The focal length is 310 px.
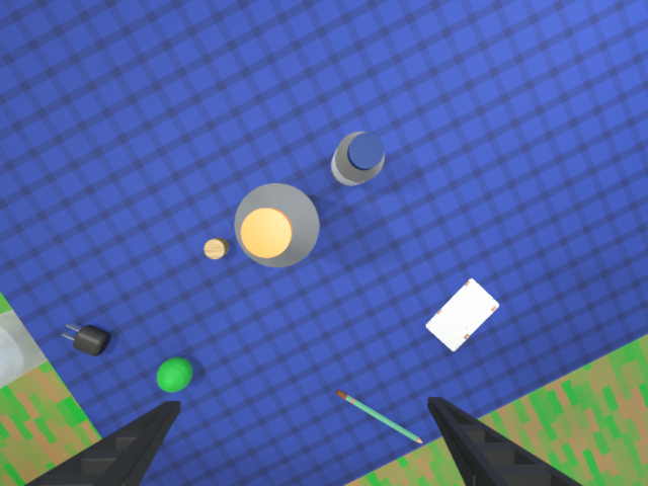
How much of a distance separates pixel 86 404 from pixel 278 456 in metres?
0.259

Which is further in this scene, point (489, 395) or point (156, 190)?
point (489, 395)

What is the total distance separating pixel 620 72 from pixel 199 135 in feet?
1.672

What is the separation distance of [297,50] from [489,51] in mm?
226

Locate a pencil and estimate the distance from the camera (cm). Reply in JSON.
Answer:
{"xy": [378, 416], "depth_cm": 41.4}

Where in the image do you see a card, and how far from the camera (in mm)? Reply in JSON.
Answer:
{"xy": [462, 315], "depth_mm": 407}

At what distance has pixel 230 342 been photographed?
0.401m

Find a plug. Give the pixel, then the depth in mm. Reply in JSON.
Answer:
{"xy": [89, 339], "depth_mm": 370}

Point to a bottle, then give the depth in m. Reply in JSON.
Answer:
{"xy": [275, 227], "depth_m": 0.188}

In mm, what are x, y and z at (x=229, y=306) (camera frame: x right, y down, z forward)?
(-120, 80, 395)

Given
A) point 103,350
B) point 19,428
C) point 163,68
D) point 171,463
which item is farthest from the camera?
point 19,428

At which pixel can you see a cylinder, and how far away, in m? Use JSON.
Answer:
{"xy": [216, 248], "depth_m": 0.364}

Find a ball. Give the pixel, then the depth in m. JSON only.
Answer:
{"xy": [174, 375], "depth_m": 0.365}

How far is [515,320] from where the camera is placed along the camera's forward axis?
1.351 ft

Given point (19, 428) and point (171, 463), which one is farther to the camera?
point (19, 428)

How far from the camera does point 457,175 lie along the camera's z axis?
38.5 centimetres

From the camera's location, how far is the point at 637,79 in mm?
379

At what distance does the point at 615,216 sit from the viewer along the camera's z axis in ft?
1.309

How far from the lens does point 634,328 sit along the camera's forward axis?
16.52 inches

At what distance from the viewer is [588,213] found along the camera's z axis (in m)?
0.397

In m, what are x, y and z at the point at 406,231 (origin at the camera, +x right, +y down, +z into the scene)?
(0.103, -0.015, 0.391)

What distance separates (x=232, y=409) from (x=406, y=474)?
1024 mm

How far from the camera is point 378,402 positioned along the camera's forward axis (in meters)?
0.419
